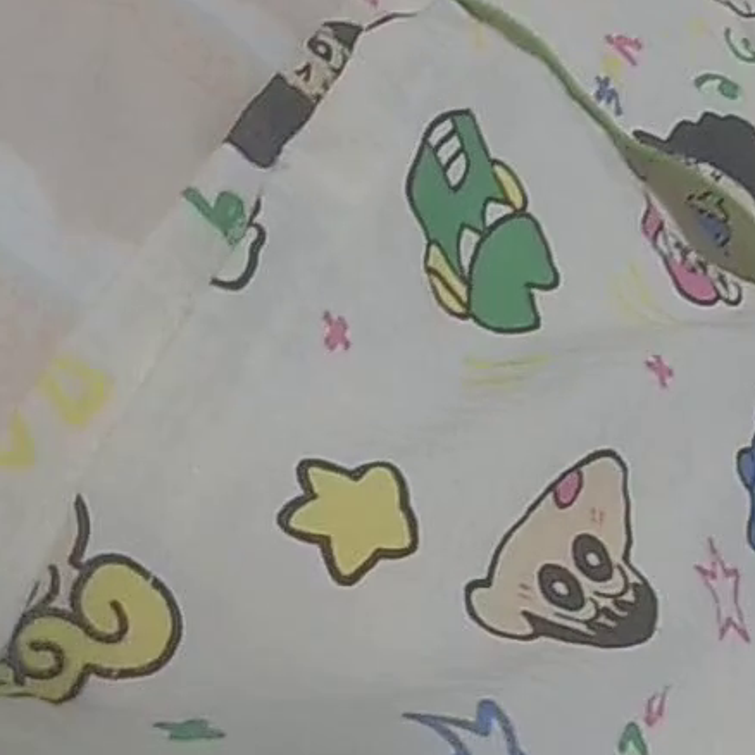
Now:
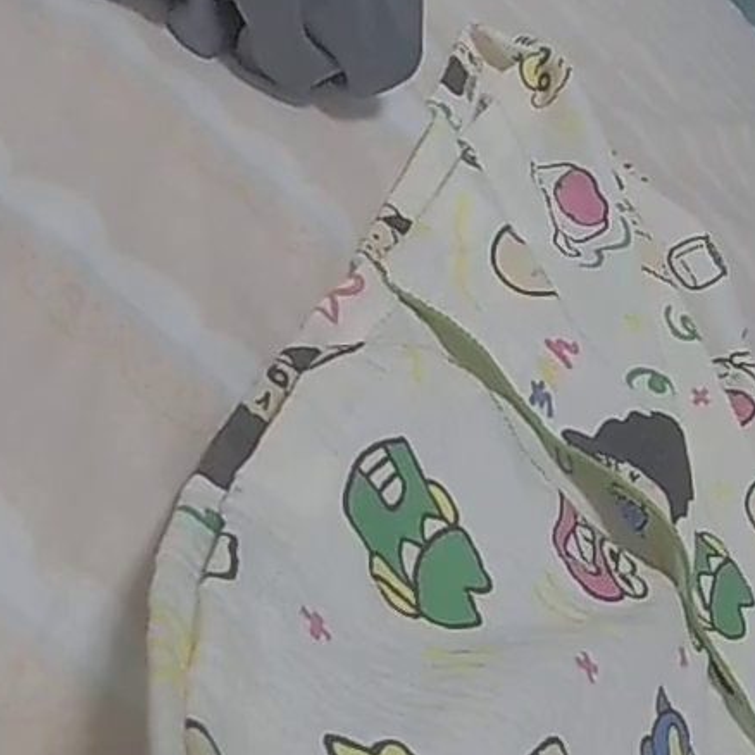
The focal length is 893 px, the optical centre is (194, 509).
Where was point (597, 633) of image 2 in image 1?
[680, 338]
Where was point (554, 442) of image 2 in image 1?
[624, 140]
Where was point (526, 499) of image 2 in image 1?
[607, 186]
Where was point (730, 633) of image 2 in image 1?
out of view
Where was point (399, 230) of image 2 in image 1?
out of view
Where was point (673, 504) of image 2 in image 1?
out of view
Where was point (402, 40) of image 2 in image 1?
out of view
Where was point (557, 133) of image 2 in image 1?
out of view
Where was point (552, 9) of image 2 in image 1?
out of view
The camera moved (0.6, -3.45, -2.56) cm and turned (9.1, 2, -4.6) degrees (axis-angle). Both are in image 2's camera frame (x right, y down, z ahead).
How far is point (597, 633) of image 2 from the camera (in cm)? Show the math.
In image 1: (680, 338)
Lens distortion: too large to triangulate
Depth by eye ≈ 22.7 cm
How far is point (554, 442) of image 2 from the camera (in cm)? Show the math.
In image 1: (624, 140)
Lens distortion: too large to triangulate
Depth by eye ≈ 25.4 cm
